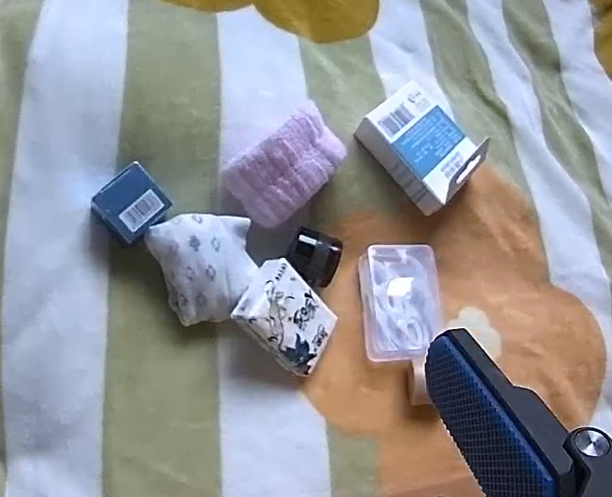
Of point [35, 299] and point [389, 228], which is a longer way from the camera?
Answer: Point [389, 228].
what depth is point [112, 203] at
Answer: 0.311 m.
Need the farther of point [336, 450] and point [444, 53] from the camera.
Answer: Point [444, 53].
